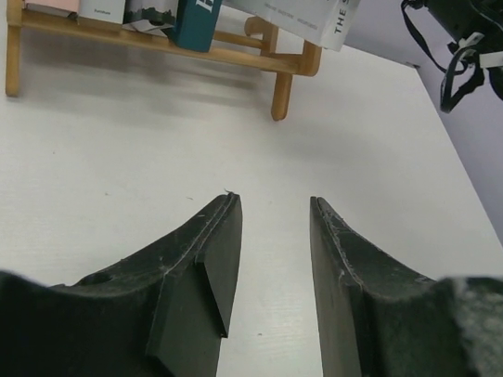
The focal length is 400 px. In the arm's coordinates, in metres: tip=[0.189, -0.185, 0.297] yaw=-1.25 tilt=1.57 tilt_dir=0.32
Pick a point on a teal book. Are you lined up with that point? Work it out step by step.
Teal book: at (198, 14)
Going straight down, the gripper lands at: (119, 359)
Offset right in the picture: about -0.028 m (measured in the arm's xy plane; from this camera angle, the point appears right of the landing spot)
Offset up in the picture: about 0.308 m
Picture right, in the arm's axes = (cos(yaw), sin(yaw)) = (cos(-1.25), sin(-1.25)) = (0.315, -0.949)
Picture up, in the arm's axes = (-sin(yaw), cos(yaw)) = (0.949, 0.315)
Move = offset right * picture right + offset up * picture up = -0.028 * (0.315, -0.949) + 0.308 * (0.949, 0.315) = (0.283, 0.124) m
New position = tip + move = (0.189, -0.185) + (0.283, 0.124) = (0.472, -0.061) m
Distance to move = sqrt(0.283^2 + 0.124^2) = 0.309 m
Lined up (within 0.02 m)? 0.309 >= 0.02, so no
